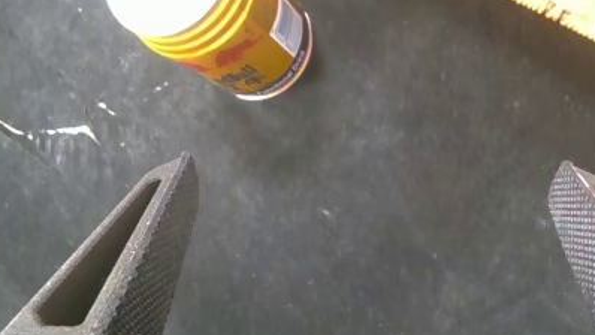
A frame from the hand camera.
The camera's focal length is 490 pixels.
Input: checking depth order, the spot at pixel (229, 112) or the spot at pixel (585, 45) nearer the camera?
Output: The spot at pixel (585, 45)
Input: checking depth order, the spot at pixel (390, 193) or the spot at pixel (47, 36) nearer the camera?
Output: The spot at pixel (390, 193)
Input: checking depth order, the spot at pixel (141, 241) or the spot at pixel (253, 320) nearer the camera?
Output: The spot at pixel (141, 241)
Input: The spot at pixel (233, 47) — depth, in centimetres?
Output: About 22.0 cm
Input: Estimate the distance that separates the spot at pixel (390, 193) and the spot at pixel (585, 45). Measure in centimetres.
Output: About 11.6 cm
